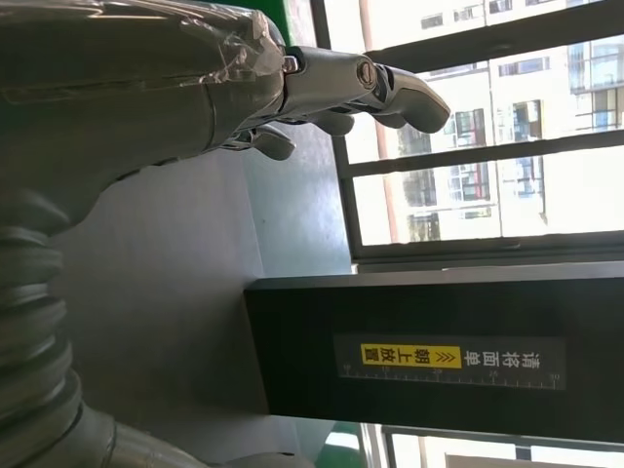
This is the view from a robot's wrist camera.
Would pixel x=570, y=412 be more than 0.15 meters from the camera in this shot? Yes
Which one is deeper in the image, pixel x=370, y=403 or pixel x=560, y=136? Pixel x=560, y=136
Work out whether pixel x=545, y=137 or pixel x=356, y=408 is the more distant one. Pixel x=545, y=137
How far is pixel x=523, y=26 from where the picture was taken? 1.641 meters
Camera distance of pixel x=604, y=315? 0.290 meters
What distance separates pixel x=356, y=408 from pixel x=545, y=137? 1.747 meters
